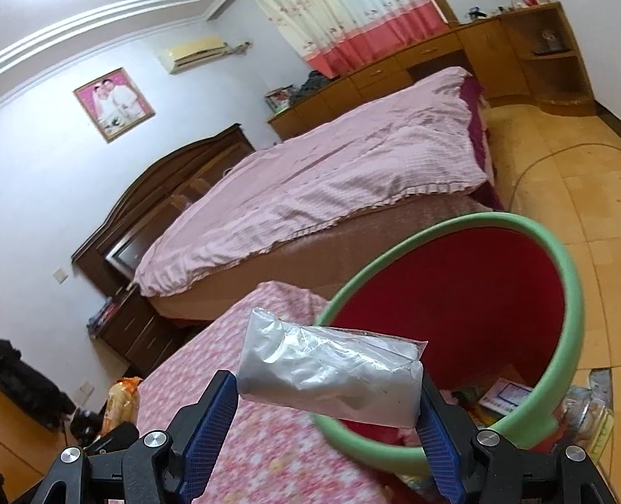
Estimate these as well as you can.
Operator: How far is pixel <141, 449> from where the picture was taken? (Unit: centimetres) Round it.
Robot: 6 centimetres
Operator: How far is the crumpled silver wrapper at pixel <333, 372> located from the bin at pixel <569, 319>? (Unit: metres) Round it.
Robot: 0.16 metres
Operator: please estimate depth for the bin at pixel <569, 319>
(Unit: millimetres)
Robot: 141 millimetres
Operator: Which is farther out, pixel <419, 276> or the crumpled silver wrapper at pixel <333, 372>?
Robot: Pixel <419, 276>
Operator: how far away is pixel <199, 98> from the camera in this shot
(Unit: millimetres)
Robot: 2823 millimetres
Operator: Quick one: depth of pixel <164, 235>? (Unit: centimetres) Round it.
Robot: 210 centimetres
